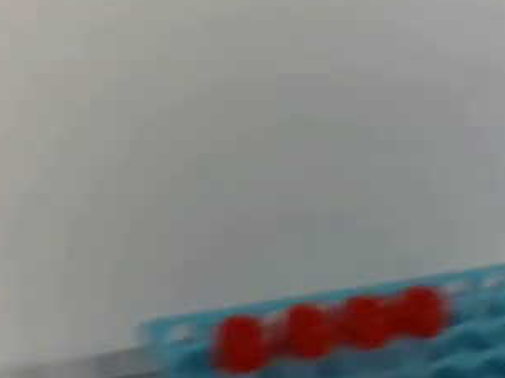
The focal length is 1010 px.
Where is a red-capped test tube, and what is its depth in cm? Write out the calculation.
Position in the image: (242, 348)
Opposite edges: (215, 358), (269, 358)
Span in the image = 269 - 215 = 54 px
Actual span ~ 2.6 cm
Depth = focal length * actual span / span in the image = 1010 * 2.6 / 54 = 48.6 cm
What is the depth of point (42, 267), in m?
0.65
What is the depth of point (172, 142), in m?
0.64
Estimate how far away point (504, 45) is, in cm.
69.6
